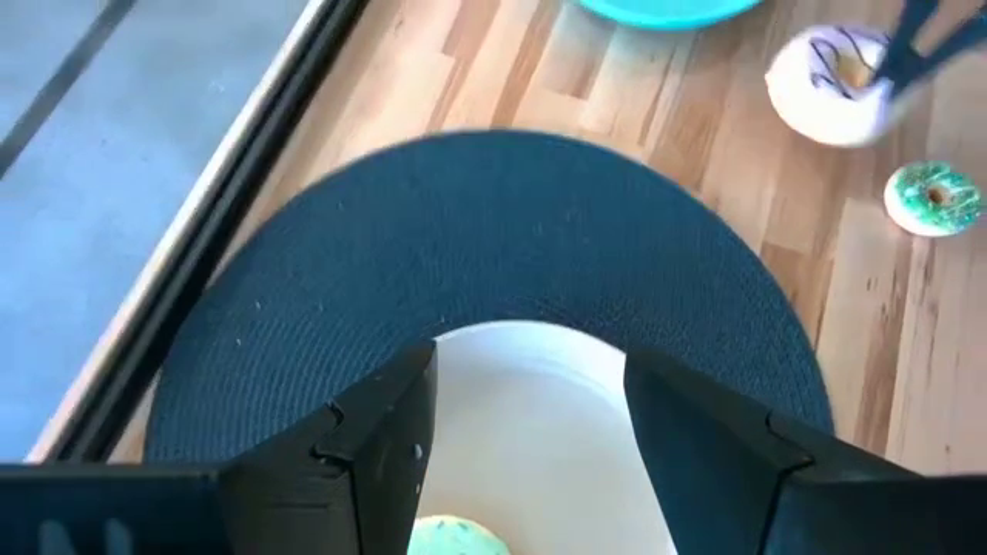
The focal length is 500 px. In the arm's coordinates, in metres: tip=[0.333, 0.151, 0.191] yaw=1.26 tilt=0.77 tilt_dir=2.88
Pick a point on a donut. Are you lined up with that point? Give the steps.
Donut: at (933, 202)
Spot straight below the gripper: (535, 449)
Offset right in the picture ≈ 0.254 m
Offset up in the picture ≈ 0.142 m
Picture right, in the arm's axes = (cos(yaw), sin(yaw)) = (cos(1.26), sin(1.26)) = (0.306, 0.952)
Picture up, in the arm's axes = (-sin(yaw), cos(yaw)) = (-0.952, 0.306)
Move = offset right · picture right + offset up · picture up = 0.254 · (0.306, 0.952) + 0.142 · (-0.952, 0.306) = (-0.057, 0.285) m
Goal = tip + move = (0.333, 0.151) + (-0.057, 0.285) = (0.276, 0.436) m
Distance to move = √((-0.057)² + 0.285²) = 0.291 m
Lined up (within 0.02 m)? 0.291 ≥ 0.02, so no
